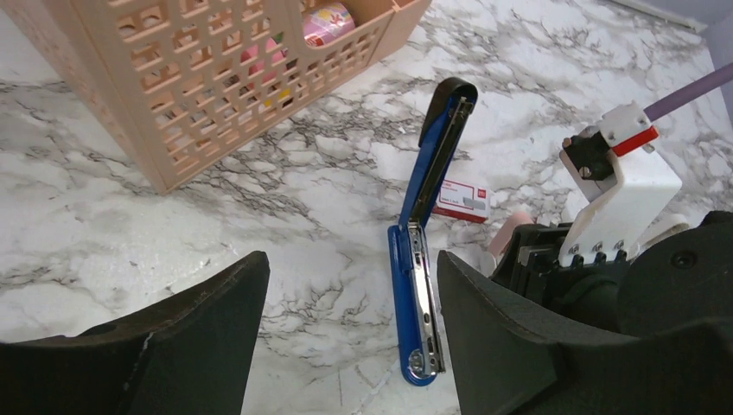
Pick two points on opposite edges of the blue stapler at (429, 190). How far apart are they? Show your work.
Real size ≈ 26.2 cm
Endpoints: (407, 379), (442, 81)
Apparent size = √((442 − 407)² + (379 − 81)²) = 300 px
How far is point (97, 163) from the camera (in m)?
0.308
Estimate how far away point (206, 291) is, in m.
0.100
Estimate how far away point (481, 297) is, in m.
0.094
